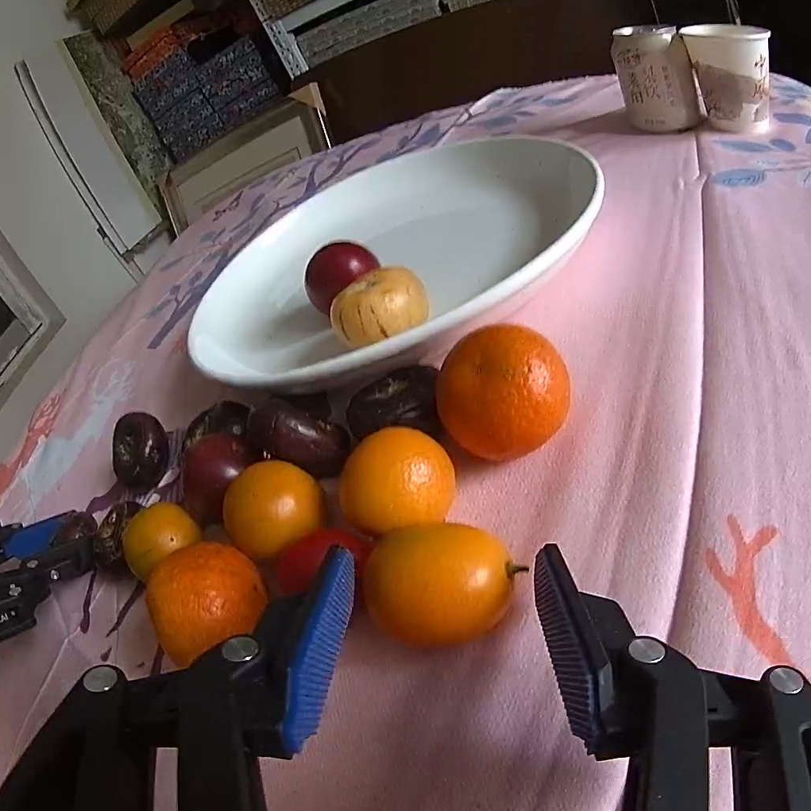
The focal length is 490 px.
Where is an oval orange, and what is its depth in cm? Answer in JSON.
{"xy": [439, 584], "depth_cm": 11.5}
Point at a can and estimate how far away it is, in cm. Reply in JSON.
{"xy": [650, 79], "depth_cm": 27.9}
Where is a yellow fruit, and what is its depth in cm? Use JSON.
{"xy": [381, 306], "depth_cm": 19.4}
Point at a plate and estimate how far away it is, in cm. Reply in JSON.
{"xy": [523, 210], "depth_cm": 27.3}
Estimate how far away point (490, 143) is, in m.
0.309
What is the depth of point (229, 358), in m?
0.250
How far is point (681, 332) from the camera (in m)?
0.173
